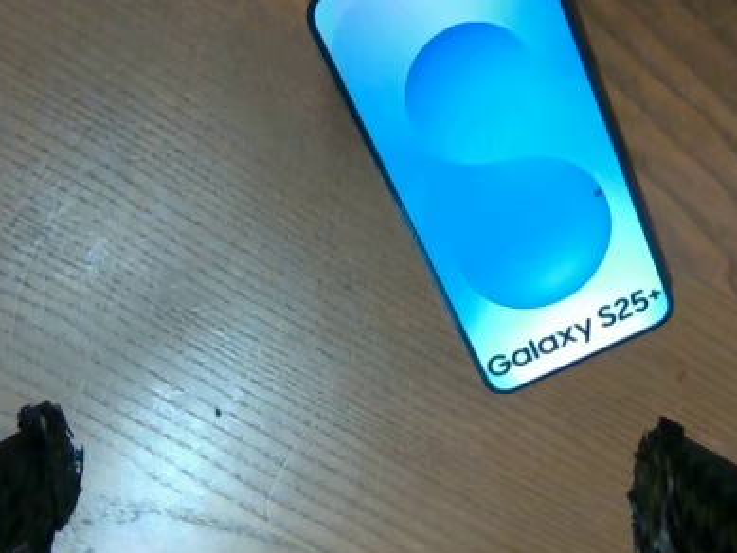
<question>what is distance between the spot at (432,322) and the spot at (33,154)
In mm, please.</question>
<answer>Around 150 millimetres.</answer>
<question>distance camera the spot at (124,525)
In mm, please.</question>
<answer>That's 251 millimetres.</answer>
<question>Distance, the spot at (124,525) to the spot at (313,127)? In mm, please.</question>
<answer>It's about 178 millimetres.</answer>
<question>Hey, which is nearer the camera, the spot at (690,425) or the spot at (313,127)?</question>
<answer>The spot at (313,127), by the look of it.</answer>
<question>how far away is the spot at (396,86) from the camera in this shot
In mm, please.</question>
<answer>192 millimetres from the camera.</answer>
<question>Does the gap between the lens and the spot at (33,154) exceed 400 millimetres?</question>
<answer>no</answer>
